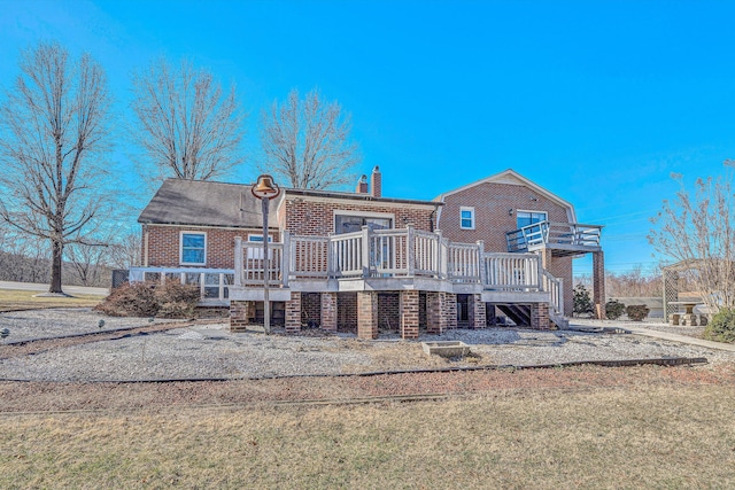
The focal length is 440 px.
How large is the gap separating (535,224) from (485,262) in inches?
362

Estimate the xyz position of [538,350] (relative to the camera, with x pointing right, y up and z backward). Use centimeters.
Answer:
(322, -200, -822)

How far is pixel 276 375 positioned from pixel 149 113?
29461mm

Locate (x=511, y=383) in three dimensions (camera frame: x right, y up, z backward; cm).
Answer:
(197, -190, -596)

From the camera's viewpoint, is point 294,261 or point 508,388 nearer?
point 508,388

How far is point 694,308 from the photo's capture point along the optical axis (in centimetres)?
1778

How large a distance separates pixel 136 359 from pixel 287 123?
92.0 ft

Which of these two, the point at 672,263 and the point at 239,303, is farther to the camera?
the point at 672,263

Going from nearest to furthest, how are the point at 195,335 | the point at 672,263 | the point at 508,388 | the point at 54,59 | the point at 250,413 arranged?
the point at 250,413, the point at 508,388, the point at 195,335, the point at 672,263, the point at 54,59

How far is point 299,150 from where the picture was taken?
3219 cm

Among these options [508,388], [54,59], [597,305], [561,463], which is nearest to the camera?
[561,463]

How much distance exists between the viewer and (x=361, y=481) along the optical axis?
121 inches

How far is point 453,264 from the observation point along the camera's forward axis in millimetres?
10844

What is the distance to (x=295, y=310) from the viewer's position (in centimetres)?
974

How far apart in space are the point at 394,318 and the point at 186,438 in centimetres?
816

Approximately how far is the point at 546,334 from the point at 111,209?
2276 cm

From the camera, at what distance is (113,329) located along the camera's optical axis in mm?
9742

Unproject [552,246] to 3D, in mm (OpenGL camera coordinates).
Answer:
(8147, -50, -19109)

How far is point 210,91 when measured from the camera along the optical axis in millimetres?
31406

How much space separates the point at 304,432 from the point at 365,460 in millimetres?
842

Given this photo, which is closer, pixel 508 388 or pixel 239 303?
pixel 508 388

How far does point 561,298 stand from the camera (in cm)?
1225

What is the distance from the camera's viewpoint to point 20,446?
360cm
